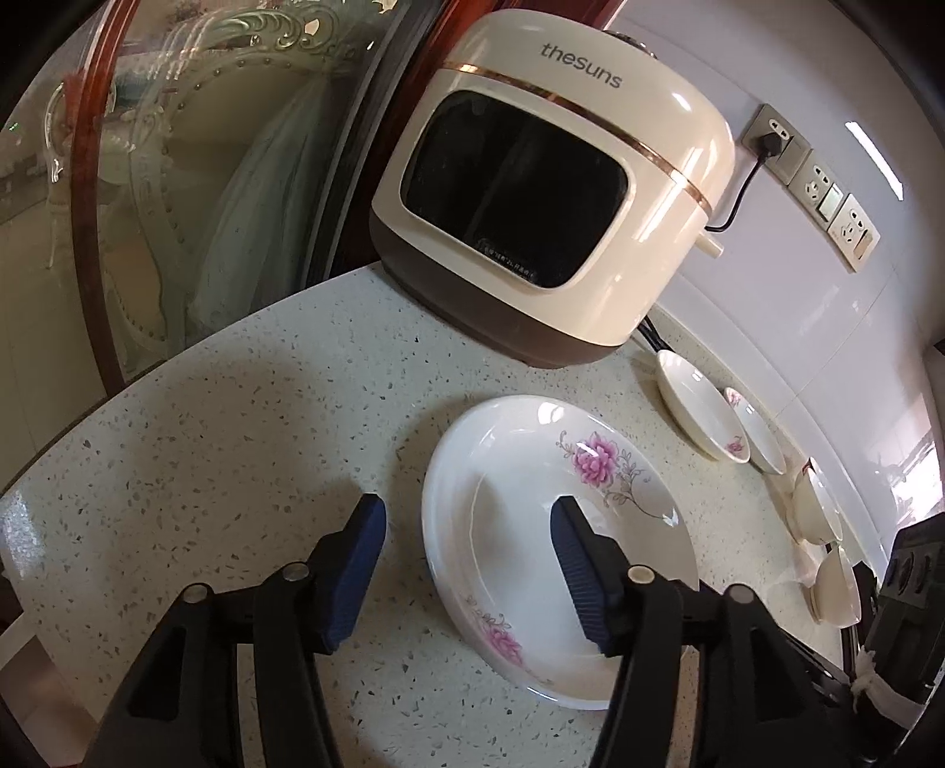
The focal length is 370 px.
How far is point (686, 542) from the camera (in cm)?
15.2
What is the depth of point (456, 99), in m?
0.139
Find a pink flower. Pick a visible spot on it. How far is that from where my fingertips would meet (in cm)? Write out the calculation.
Where the fingertips would meet: at (465, 498), depth ≈ 13.1 cm
Pink flower: at (595, 457), depth ≈ 17.7 cm
Ahead = object depth − fingertip depth = 17.7 − 13.1 = 4.6 cm
Right of the fingertips ≈ 6.6 cm
Down from the fingertips ≈ -0.7 cm
Straight-line distance = √(ahead² + right² + down²) = √(4.6² + 6.6² + (-0.7)²) = 8.1 cm
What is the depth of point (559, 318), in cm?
19.2
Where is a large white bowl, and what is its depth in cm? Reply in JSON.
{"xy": [513, 454], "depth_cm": 16.3}
